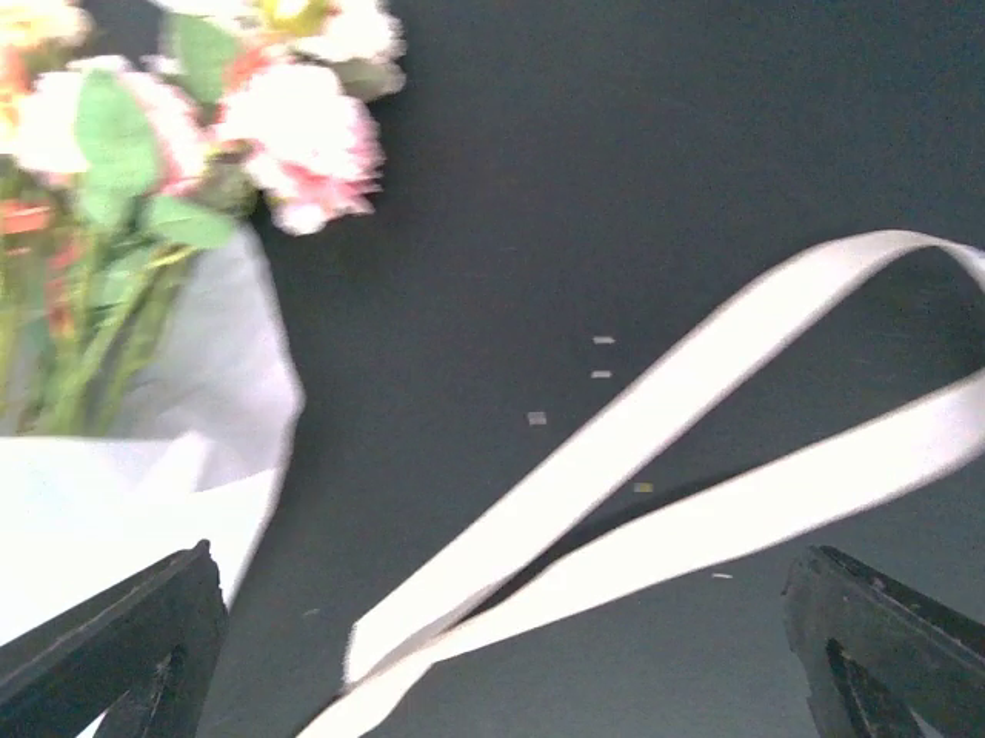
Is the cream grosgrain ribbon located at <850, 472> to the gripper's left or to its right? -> right
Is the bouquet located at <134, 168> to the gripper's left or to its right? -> left
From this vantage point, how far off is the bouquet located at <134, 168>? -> 23.9 centimeters
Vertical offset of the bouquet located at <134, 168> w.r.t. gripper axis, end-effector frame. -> up by 4.0 centimeters
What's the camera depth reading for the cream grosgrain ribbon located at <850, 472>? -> 19.9 centimeters
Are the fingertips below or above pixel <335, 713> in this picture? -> above
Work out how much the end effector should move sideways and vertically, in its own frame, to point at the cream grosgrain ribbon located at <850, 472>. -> right by 11.7 centimeters / down by 4.6 centimeters
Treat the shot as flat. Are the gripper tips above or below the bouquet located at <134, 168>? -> below
